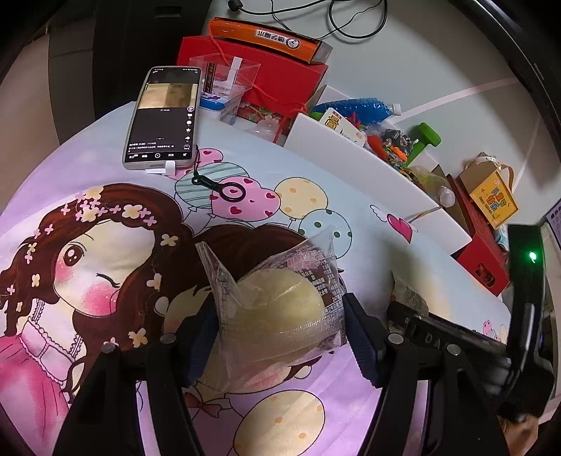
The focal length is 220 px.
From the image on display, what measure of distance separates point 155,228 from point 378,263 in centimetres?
21.7

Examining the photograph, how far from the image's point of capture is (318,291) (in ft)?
0.35

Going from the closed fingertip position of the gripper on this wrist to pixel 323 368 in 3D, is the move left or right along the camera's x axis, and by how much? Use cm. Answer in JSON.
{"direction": "right", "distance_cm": 3.4}

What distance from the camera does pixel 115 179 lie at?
0.15 metres

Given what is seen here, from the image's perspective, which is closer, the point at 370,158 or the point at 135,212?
the point at 135,212

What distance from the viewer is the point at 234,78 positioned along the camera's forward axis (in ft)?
0.96

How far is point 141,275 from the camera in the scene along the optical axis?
0.12 metres

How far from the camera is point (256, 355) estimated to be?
0.328 ft

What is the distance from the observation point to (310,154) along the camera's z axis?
30.1 cm

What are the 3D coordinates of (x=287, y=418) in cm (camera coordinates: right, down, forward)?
(0.5, 12.1, 11.0)

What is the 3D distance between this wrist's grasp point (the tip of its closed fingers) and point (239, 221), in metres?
0.08

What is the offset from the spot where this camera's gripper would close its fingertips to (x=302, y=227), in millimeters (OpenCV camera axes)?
(22, -48, 72)

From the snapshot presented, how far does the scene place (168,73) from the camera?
0.18 meters

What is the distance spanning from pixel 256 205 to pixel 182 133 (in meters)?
0.11

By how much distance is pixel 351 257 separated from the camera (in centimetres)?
20.6

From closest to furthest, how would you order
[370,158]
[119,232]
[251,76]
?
1. [119,232]
2. [370,158]
3. [251,76]

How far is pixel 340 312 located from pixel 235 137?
9.31 inches

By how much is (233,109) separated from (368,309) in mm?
382

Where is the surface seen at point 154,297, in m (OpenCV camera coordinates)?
(-0.082, 0.037, 0.121)

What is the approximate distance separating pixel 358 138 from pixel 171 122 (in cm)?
34.1

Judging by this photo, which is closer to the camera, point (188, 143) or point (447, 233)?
point (188, 143)

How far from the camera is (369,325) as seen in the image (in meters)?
0.08

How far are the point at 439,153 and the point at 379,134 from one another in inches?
9.02

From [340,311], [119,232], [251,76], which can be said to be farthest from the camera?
[251,76]

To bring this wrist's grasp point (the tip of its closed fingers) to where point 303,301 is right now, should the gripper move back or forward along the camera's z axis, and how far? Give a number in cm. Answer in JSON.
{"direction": "back", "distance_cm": 2.8}

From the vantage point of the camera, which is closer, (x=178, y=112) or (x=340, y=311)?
(x=340, y=311)

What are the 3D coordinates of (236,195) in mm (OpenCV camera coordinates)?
(-40, -42, 195)
